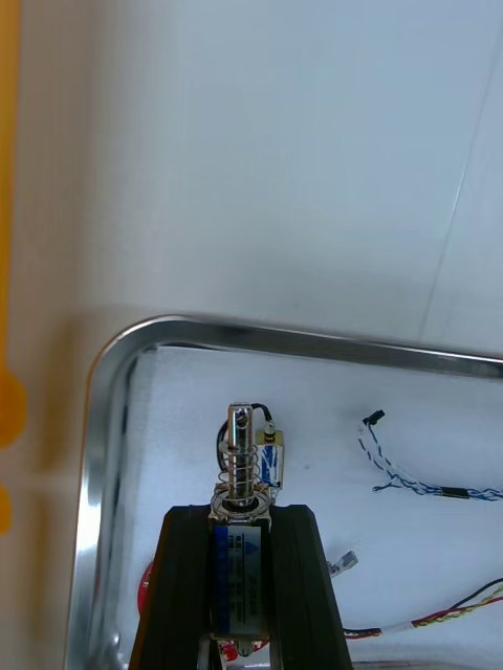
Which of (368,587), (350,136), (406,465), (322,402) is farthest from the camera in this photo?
(368,587)

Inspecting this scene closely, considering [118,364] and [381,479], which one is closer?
[118,364]

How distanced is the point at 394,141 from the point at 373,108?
2.0 centimetres

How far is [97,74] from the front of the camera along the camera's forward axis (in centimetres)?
17.9

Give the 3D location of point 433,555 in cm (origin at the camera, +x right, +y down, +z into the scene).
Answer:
(13.0, 15.7, 27.7)

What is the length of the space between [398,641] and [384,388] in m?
0.202

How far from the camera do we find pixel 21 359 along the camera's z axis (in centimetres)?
20.6

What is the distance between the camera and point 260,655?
0.891 ft

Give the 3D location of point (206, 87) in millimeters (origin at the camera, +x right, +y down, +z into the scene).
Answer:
(-16, -109, 187)

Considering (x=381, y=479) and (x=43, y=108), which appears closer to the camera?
(x=43, y=108)

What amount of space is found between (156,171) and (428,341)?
176 mm

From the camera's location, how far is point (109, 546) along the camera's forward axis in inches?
9.08

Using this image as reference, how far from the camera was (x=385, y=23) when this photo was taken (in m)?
0.192

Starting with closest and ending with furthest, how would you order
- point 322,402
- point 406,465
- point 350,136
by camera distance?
point 350,136, point 322,402, point 406,465

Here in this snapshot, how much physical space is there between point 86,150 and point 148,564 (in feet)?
0.760

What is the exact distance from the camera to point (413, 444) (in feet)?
0.824

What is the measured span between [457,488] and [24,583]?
0.896 ft

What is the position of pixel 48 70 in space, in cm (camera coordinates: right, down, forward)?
(-8.3, -11.0, 17.6)

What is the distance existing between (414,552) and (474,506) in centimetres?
5.0

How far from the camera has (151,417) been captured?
221 mm

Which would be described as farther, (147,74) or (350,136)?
(350,136)

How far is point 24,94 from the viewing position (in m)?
0.176

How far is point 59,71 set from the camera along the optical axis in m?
0.176
